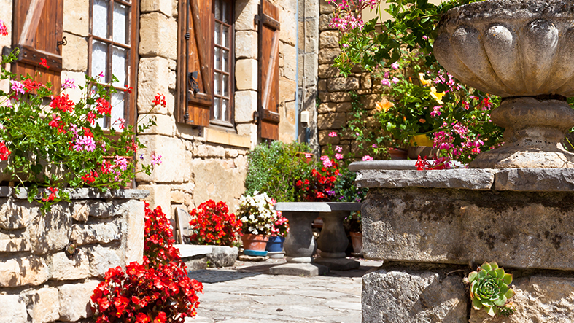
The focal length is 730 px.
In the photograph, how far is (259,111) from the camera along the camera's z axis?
7.86 meters

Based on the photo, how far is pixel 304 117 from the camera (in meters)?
8.82

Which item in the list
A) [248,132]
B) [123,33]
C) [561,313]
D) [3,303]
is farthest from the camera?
[248,132]

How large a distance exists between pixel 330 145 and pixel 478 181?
21.7ft

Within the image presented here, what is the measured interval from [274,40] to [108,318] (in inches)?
215

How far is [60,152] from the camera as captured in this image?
9.52 feet

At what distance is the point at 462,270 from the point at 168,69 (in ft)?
14.7

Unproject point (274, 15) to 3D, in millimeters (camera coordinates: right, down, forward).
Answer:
(-140, -1647, 8165)

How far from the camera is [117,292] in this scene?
3.10m

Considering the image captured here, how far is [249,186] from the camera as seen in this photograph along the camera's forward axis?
25.3 ft

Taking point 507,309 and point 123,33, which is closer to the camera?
point 507,309

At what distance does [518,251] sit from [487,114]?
3.54 feet

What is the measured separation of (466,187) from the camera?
2243 mm

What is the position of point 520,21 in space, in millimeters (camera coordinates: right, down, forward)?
(731, -439, 2267)

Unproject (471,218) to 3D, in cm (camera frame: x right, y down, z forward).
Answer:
(58, 18, 228)

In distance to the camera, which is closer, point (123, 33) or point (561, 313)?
point (561, 313)

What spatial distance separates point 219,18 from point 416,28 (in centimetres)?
512

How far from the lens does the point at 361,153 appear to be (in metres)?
8.57

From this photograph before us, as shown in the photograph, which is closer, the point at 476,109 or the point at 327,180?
the point at 476,109

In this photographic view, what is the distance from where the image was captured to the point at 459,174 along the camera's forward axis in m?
2.26

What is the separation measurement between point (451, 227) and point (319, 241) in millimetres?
4487

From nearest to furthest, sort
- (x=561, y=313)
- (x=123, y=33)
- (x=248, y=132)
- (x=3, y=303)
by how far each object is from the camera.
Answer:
1. (x=561, y=313)
2. (x=3, y=303)
3. (x=123, y=33)
4. (x=248, y=132)

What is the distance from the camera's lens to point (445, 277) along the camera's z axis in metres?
2.30
